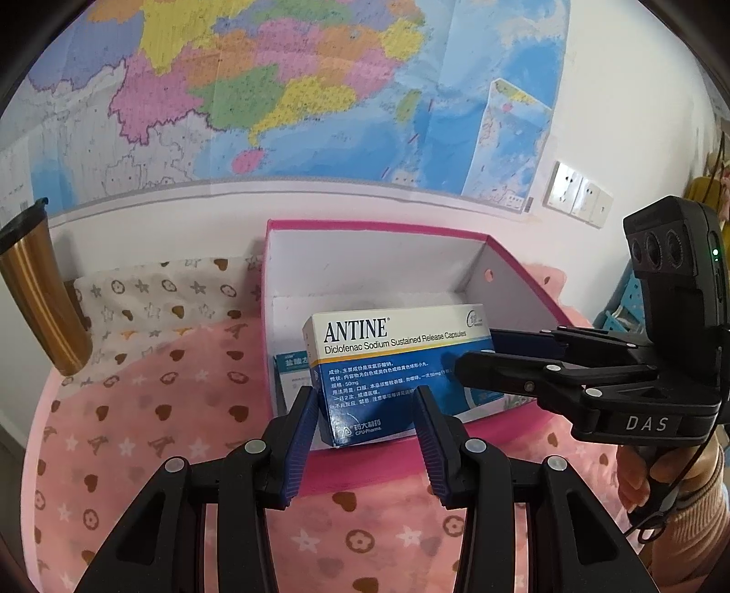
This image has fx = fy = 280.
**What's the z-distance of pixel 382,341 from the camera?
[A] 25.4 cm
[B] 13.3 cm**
[B]

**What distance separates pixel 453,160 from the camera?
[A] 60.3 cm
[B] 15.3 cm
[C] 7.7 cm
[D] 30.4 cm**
[D]

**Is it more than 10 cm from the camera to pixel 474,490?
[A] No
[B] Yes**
[A]

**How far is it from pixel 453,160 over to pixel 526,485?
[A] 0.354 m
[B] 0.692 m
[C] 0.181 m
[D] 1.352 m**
[A]

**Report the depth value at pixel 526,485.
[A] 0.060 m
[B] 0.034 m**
[A]

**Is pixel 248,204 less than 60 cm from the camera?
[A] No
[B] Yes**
[B]

